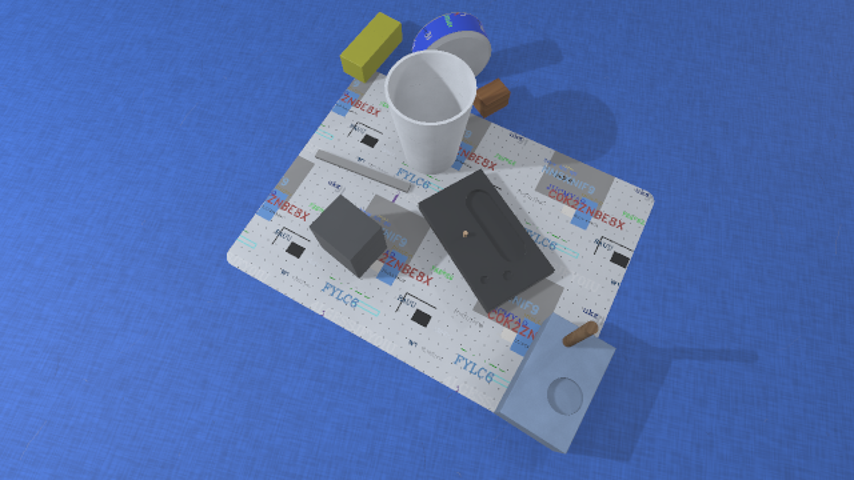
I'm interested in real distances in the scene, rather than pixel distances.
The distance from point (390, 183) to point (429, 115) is 8.6 centimeters.
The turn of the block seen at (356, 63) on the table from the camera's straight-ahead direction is 35 degrees.
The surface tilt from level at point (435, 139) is 83 degrees.
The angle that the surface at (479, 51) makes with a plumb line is 0 degrees.
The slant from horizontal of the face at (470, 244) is 1 degree.
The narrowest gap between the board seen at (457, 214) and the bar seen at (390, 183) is 2.2 centimeters.
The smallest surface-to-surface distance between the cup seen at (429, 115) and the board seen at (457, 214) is 2.2 centimeters.
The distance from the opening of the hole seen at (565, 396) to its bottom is 0.5 centimeters.
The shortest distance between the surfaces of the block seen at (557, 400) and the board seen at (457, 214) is 3.5 centimeters.
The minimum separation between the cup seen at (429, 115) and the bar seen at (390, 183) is 1.8 centimeters.
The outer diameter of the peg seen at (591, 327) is 1.0 centimeters.
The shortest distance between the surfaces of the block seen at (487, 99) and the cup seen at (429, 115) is 4.4 centimeters.
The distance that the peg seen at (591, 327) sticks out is 6.7 centimeters.
